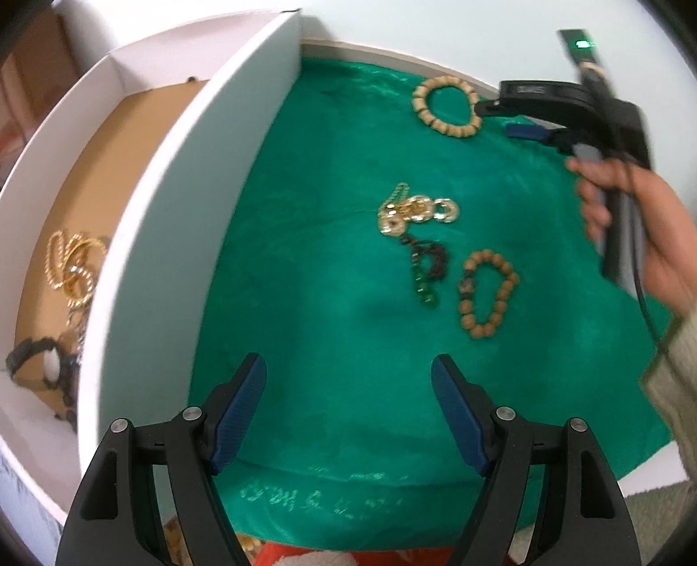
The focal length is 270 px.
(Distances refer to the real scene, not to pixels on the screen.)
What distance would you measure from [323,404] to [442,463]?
0.106m

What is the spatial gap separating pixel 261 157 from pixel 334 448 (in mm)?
253

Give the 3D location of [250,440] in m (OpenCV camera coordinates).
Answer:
(-0.069, 0.111, 0.163)

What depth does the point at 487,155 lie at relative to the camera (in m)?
0.268

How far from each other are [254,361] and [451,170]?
254 millimetres

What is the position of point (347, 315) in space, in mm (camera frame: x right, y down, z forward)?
(0, 23, 198)

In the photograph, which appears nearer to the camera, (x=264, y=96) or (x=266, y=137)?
(x=264, y=96)

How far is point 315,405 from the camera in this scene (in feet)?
0.578

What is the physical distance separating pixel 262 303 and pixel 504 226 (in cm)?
23.5

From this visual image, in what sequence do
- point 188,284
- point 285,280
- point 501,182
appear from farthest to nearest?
point 501,182 > point 285,280 > point 188,284

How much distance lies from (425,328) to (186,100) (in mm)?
383

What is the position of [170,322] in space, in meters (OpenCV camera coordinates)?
(-0.106, 0.023, 0.137)

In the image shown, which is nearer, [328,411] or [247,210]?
[328,411]

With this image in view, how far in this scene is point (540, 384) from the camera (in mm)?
196

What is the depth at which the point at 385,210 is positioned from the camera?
0.739 ft

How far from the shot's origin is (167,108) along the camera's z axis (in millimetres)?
244

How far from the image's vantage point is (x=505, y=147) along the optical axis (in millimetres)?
277

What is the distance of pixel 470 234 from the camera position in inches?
9.09

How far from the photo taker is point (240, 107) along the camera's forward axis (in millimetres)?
165

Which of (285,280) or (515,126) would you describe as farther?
(515,126)

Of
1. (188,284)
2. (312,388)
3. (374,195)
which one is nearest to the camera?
(188,284)

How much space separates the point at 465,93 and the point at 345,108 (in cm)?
15.4

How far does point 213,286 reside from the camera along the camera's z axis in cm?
19.2
